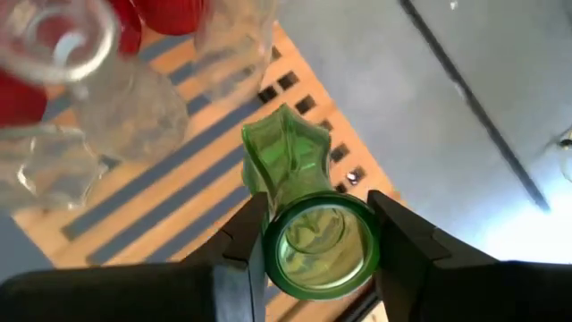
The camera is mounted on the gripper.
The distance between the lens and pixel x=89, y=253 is 0.21 metres.
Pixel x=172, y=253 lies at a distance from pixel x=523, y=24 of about 2.26 metres.
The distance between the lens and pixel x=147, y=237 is 0.22 metres.
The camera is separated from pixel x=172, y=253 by 0.23 metres.
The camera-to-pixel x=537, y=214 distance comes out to 1.58 metres.
